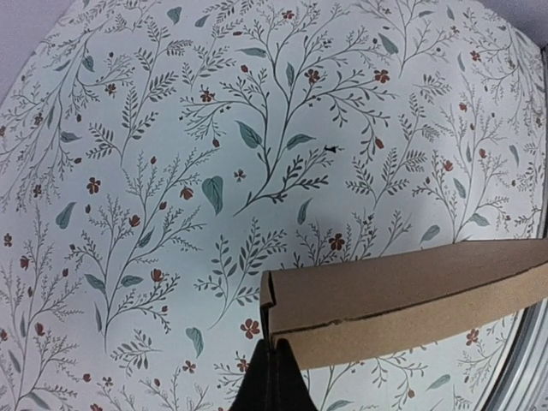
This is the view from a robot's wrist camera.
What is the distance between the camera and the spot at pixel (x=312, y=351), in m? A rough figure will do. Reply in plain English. The spot at pixel (x=312, y=351) is at a depth of 0.09 meters.
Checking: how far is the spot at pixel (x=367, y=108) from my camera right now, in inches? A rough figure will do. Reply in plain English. In this image, the depth of the spot at pixel (x=367, y=108) is roughly 11 inches.
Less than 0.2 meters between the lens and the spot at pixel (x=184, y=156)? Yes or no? no
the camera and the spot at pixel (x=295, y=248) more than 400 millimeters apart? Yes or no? no
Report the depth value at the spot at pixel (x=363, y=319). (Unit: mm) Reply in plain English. Looking through the camera, the spot at pixel (x=363, y=319) is about 94 millimeters away.
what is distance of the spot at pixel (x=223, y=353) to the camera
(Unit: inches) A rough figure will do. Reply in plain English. The z-distance from the camera to the spot at pixel (x=223, y=353) is 9 inches.
